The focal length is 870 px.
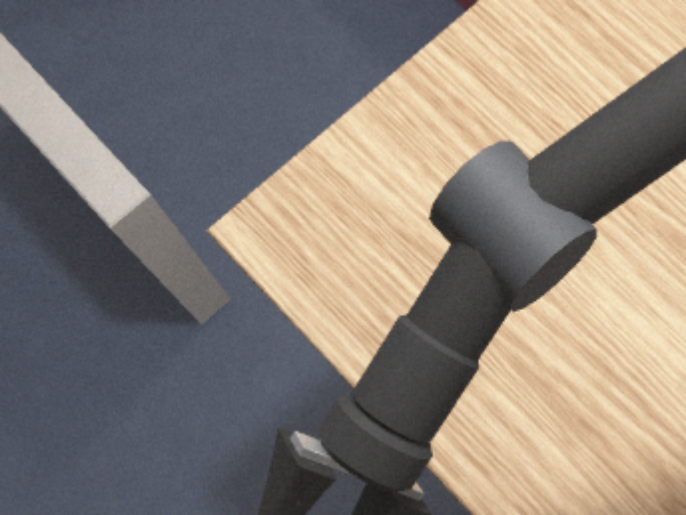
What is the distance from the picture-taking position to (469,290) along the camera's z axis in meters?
0.447

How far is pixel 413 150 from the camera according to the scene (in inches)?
35.97

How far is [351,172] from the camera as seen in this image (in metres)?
0.913

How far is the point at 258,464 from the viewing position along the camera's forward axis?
5.660 feet

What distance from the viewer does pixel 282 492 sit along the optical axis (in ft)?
1.498

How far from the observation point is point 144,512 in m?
1.719

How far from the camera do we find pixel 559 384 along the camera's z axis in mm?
802

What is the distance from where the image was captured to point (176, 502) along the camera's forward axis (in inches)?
67.63

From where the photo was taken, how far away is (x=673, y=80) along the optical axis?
1.407 feet
